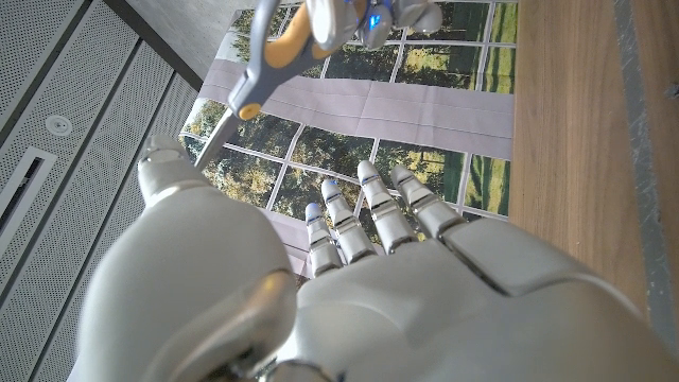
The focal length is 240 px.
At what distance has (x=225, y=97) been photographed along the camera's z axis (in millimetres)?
677

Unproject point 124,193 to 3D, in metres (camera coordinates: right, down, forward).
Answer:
(-1.054, -0.012, 1.189)

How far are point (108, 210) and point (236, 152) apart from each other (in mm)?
1004

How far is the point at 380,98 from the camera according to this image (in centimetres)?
60.6

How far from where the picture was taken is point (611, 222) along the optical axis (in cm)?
23.2

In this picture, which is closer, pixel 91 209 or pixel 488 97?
pixel 488 97

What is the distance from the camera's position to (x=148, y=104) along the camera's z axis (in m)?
1.23

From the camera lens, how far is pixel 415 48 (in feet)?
2.07

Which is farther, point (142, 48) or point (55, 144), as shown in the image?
point (142, 48)

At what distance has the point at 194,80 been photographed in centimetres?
146.2

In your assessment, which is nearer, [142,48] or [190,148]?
[190,148]

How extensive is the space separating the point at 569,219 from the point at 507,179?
21.0 centimetres

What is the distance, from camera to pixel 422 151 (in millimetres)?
537

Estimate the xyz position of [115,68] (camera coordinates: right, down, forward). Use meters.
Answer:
(-1.009, -0.541, 1.089)

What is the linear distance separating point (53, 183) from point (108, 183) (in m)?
0.18

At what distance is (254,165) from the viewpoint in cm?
58.5

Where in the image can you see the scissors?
(278,57)

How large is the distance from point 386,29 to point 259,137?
51.5cm
